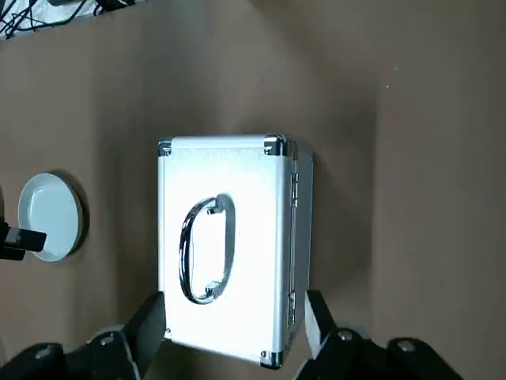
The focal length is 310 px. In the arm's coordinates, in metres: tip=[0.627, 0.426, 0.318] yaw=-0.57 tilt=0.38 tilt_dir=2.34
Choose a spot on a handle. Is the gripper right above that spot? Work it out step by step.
Handle: at (207, 248)
Where the gripper would land: (326, 222)
Offset right in the image: about -0.104 m
Offset up in the image: about -0.013 m
Image right, in the arm's axes = (cos(yaw), sin(yaw)) = (cos(-0.57), sin(-0.57)) = (0.842, -0.540)
Image up, in the arm's axes = (-sin(yaw), cos(yaw)) = (0.540, 0.842)
Move = offset right * image right + offset up * image up = -0.104 * (0.842, -0.540) + (-0.013) * (0.540, 0.842) = (-0.095, 0.045) m
Target = tip + move = (0.627, 0.426) + (-0.095, 0.045) = (0.532, 0.471) m
Distance to move = sqrt((-0.095)^2 + 0.045^2) = 0.105 m
Lined up (within 0.02 m)? 0.105 >= 0.02, so no
